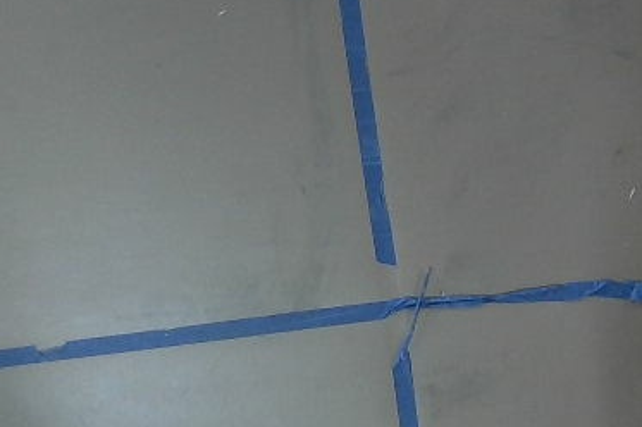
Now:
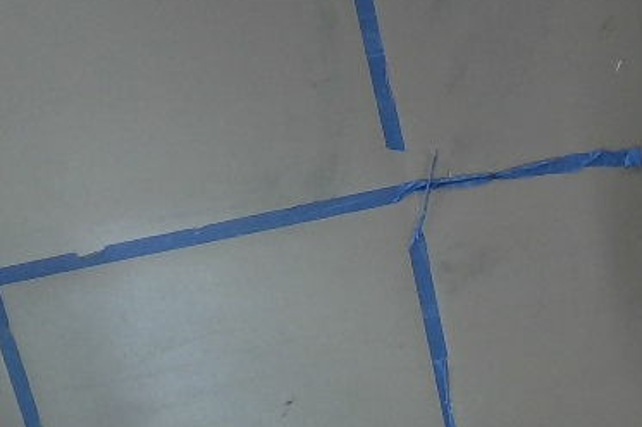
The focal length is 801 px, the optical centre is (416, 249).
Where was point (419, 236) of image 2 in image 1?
[404, 356]
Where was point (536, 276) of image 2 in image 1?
[527, 407]
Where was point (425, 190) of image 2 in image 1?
[415, 308]
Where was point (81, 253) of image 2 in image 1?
[40, 347]
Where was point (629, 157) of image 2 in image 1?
[636, 290]
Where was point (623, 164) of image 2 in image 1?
[630, 297]
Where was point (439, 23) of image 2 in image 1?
[443, 135]
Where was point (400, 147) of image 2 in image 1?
[391, 261]
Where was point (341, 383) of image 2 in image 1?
out of view
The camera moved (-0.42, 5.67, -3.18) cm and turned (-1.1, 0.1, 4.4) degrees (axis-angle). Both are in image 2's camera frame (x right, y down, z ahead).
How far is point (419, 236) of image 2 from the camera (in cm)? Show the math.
Same point in image 1: (404, 356)
Lens distortion: small
With the camera's turn undone = (404, 356) rotated by (1.1, -0.1, -4.4) degrees = (410, 341)
Parallax in y = 341 − 236 = 105 px
Pixels from centre = 341 − 249 = 92 px
Depth = (focal length × move down − pixels from centre × move ahead) ÷ parallax = (801 × 5.67 − 92 × (-3.18)) ÷ 105 = (4541.67 − (-292.56)) ÷ 105 = 4834.23 ÷ 105 = 46.0 cm
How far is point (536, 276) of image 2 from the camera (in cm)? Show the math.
Same point in image 1: (527, 407)
Lens distortion: small
With the camera's turn undone = (527, 407) rotated by (1.1, -0.1, -4.4) degrees = (536, 382)
Parallax in y = 382 − 276 = 106 px
Pixels from centre = 382 − 249 = 133 px
Depth = (focal length × move down − pixels from centre × move ahead) ÷ parallax = (801 × 5.67 − 133 × (-3.18)) ÷ 106 = (4541.67 − (-422.94)) ÷ 106 = 4964.61 ÷ 106 = 46.8 cm
